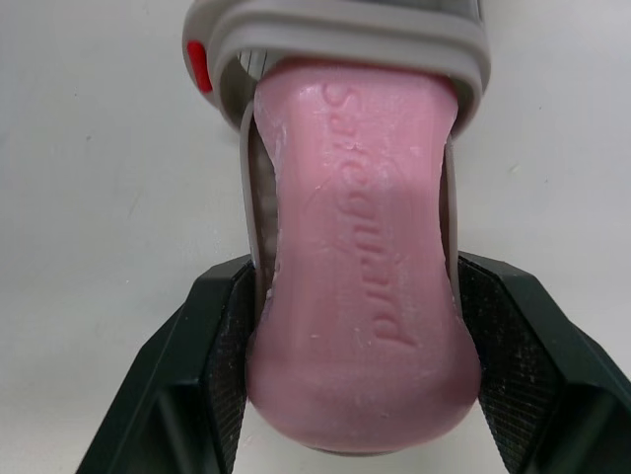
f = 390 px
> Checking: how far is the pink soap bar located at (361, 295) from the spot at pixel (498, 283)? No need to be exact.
0.03 meters
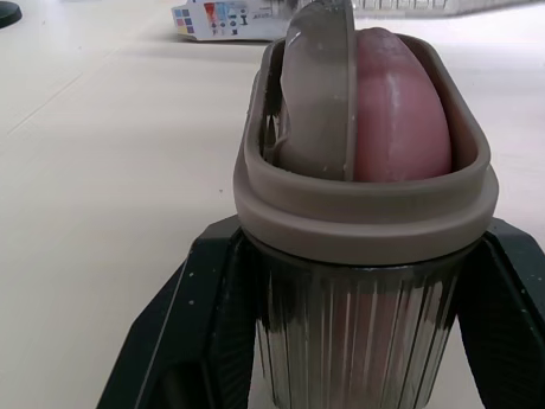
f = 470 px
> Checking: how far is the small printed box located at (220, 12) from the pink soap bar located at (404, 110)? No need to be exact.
0.36 meters
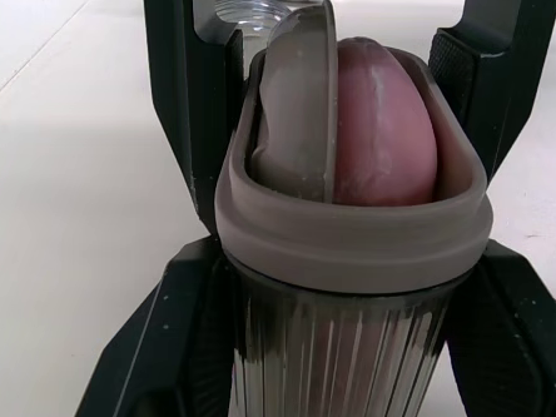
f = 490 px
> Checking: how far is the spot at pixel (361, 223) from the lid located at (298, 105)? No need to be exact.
0.02 meters
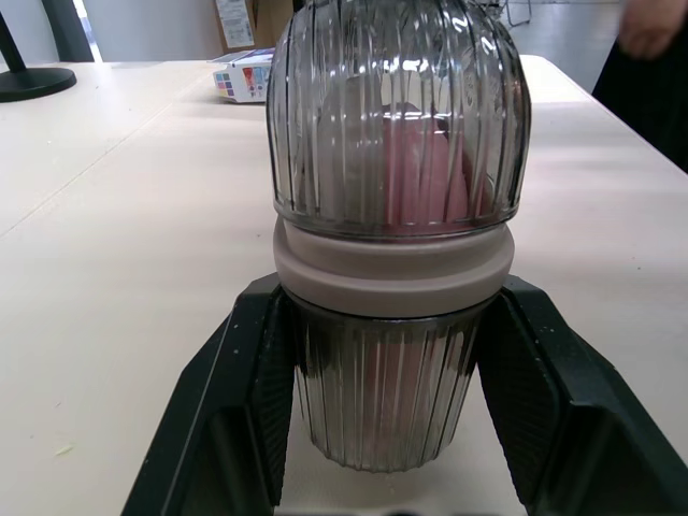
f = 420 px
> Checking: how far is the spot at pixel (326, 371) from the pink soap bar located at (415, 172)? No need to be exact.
0.04 meters
